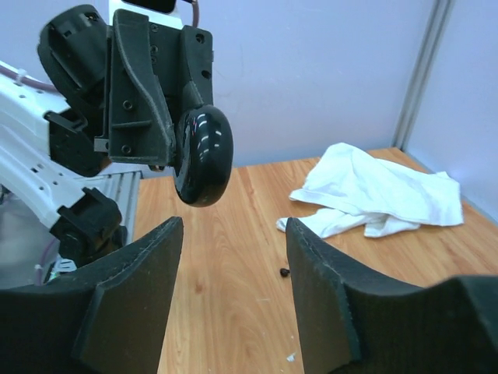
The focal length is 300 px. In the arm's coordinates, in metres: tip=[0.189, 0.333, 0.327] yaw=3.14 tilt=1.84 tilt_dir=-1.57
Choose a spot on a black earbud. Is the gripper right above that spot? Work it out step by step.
Black earbud: pixel (205, 139)
Going straight down, the gripper lands at: (233, 224)
Error right in the image ≈ -0.011 m
Error up in the image ≈ 0.005 m
Image right, in the arm's axes = (cos(yaw), sin(yaw)) = (cos(3.14), sin(3.14)) = (-1.000, 0.002)
Image up, in the arm's axes = (-sin(yaw), cos(yaw)) = (-0.002, -1.000)
Move = error right * image right + error up * image up = -0.011 * (-1.000, 0.002) + 0.005 * (-0.002, -1.000) = (0.011, -0.005) m
Goal = tip + move = (0.189, 0.333) + (0.011, -0.005) = (0.200, 0.328) m
Length of the move = sqrt(0.011^2 + (-0.005)^2) = 0.012 m
Lined up (within 0.02 m)? 0.012 < 0.02, so yes
